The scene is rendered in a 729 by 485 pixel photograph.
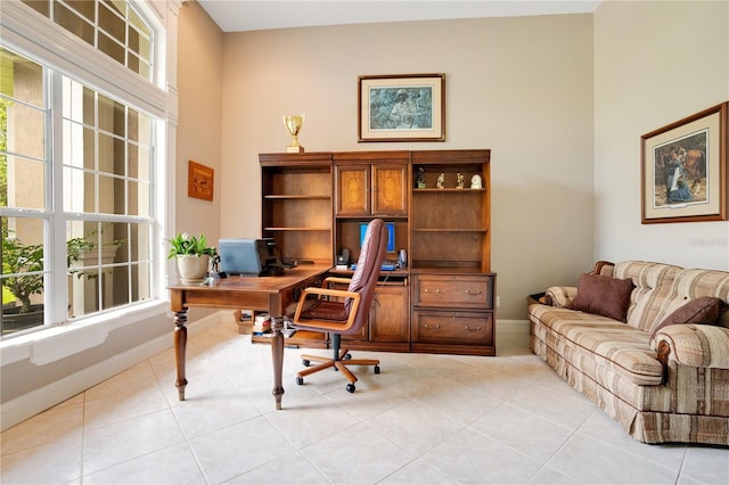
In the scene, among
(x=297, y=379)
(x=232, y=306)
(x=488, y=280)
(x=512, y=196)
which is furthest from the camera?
(x=512, y=196)

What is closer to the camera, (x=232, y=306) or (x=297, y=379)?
(x=232, y=306)

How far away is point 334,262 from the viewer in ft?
11.1

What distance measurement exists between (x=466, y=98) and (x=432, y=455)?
3589 mm

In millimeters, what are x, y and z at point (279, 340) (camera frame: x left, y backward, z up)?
(543, -2008, -631)

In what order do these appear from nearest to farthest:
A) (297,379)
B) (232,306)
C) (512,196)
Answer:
(232,306) → (297,379) → (512,196)

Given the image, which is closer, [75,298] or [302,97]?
[75,298]

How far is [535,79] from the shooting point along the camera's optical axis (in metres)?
3.63

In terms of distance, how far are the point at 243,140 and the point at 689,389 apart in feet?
14.9

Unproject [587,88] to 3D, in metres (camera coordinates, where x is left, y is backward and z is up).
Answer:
(-2.55, -3.59, 1.77)

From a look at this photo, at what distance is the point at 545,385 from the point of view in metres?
2.39

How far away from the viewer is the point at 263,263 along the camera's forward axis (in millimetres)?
2498

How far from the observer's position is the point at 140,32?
293cm

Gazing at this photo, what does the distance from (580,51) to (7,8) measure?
16.2ft

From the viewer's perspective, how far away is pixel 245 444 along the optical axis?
1.68 m

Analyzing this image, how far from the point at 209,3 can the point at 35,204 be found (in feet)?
9.36

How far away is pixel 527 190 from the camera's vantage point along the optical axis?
144 inches

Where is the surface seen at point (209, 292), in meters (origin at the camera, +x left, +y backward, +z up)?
(1.01, -2.03, -0.32)

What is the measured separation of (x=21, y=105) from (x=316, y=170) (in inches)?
93.6

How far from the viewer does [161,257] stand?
10.2ft

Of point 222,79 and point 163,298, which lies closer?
point 163,298

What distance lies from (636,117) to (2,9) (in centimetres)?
479

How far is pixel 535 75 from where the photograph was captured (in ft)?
11.9
